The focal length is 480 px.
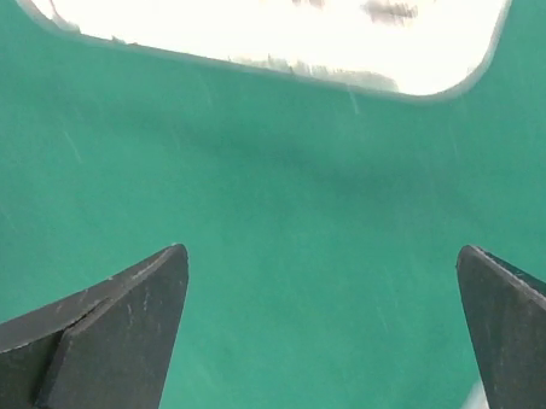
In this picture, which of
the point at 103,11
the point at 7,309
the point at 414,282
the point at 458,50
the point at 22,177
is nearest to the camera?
the point at 458,50

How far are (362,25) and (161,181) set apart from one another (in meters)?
0.147

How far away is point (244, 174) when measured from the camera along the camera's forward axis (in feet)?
0.917

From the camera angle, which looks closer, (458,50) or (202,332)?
(458,50)

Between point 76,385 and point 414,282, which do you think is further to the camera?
point 414,282

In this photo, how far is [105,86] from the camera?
273 millimetres

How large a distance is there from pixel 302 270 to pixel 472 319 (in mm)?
179

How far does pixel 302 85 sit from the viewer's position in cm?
25.0

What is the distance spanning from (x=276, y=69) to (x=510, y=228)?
16.1cm

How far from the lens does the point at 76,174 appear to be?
0.301 meters

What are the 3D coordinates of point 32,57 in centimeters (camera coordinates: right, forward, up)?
(-13.2, 27.4, 8.1)

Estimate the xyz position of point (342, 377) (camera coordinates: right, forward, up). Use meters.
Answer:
(0.050, 0.337, -0.123)

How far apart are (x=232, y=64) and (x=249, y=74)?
10 millimetres

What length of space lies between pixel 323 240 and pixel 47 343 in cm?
22.0

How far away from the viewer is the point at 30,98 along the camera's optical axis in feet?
0.935

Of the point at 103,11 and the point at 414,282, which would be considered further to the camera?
the point at 414,282

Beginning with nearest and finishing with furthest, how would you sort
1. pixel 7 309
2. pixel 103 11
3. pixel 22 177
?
pixel 103 11, pixel 22 177, pixel 7 309

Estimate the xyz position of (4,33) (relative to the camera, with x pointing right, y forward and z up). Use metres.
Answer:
(-0.145, 0.271, 0.093)

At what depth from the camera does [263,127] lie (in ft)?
0.869

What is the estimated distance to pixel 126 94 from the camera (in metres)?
0.272

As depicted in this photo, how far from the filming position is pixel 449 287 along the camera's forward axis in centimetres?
28.7

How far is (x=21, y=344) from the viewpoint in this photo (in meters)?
0.075

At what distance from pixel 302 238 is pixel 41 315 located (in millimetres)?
206
